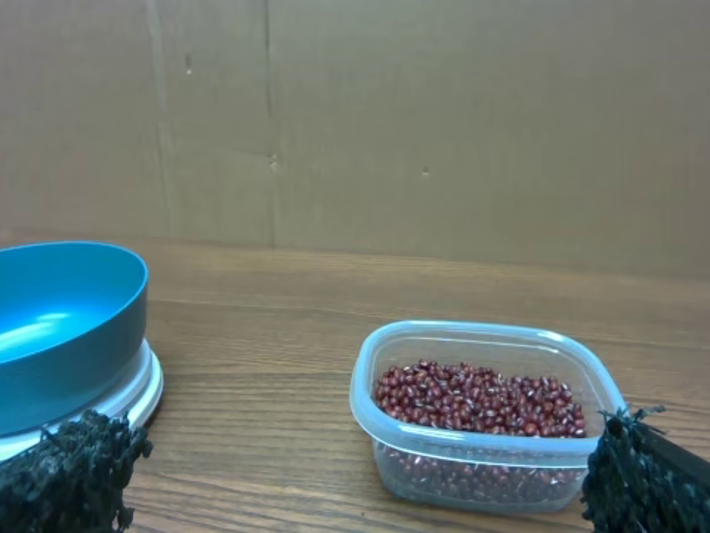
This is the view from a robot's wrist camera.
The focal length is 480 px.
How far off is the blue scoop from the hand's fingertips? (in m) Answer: 0.390 meters
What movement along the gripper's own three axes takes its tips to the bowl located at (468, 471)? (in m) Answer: 0.055 meters to the right, 0.141 meters down, 0.120 meters forward
